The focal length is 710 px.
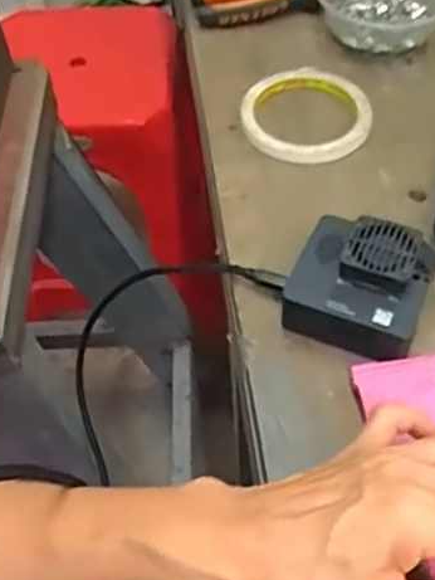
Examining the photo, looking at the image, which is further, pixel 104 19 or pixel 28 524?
pixel 104 19

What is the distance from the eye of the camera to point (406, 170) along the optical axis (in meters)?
0.51

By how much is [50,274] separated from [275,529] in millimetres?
891

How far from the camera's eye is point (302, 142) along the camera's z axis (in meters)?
0.53

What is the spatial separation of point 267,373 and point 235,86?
257mm

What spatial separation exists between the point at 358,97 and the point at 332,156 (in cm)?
6.9

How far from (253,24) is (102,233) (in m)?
0.35

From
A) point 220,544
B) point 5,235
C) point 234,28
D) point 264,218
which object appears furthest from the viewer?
point 234,28

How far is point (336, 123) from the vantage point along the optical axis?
0.54m

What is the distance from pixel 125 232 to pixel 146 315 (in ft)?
0.56

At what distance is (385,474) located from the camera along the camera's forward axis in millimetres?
294

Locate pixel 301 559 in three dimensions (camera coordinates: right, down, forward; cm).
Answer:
(3.3, 10.6, 28.0)

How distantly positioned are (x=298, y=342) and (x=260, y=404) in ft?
0.15

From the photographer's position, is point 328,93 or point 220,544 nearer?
point 220,544

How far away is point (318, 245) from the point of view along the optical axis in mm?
426

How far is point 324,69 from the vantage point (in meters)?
0.58

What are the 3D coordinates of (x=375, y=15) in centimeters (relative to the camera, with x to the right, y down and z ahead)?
(13.2, -23.0, 58.8)

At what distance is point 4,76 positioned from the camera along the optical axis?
0.60m

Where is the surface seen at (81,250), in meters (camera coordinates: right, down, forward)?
(-0.170, -0.049, 0.893)

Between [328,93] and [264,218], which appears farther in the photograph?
[328,93]

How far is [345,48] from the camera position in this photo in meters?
0.59

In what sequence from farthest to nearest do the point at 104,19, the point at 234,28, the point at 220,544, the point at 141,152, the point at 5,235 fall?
the point at 104,19 > the point at 141,152 > the point at 234,28 > the point at 5,235 > the point at 220,544

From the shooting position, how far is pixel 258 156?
521 millimetres
